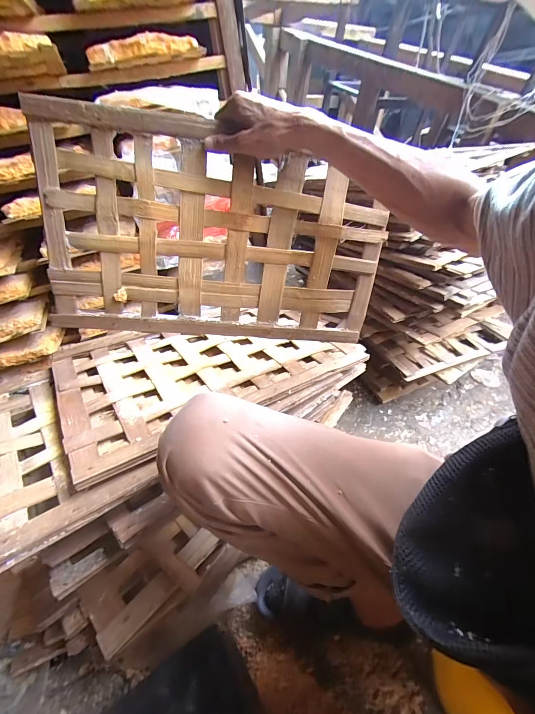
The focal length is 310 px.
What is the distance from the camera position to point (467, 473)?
285 millimetres

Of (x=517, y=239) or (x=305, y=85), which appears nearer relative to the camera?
(x=517, y=239)

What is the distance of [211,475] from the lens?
0.282 meters

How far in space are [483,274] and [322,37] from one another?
140.9 cm

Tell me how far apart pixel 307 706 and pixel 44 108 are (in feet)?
2.998

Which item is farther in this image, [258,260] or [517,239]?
[258,260]

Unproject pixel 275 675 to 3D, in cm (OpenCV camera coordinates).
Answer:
(1.2, 50.2, 48.9)

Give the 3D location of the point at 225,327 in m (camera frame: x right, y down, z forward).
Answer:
(-0.074, -0.052, 0.549)

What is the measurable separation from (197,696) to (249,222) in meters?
0.728

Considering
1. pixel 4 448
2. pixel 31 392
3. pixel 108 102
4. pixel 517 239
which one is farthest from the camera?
pixel 108 102

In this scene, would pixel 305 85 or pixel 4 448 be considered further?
pixel 305 85

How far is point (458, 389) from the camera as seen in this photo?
35.42 inches

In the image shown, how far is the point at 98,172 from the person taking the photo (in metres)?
0.446

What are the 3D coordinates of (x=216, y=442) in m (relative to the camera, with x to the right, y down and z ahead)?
(-0.048, 0.079, 0.289)

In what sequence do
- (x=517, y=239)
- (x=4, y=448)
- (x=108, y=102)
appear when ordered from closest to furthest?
(x=517, y=239) < (x=4, y=448) < (x=108, y=102)

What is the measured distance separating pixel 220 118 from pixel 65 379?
46.2 cm

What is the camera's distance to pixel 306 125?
1.285 ft

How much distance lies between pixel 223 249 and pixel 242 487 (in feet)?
1.197

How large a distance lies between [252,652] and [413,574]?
0.426 meters

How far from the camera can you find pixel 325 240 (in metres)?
0.511

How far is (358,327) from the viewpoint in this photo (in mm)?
592

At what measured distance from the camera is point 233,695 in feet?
1.548

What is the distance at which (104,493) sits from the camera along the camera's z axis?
1.224ft
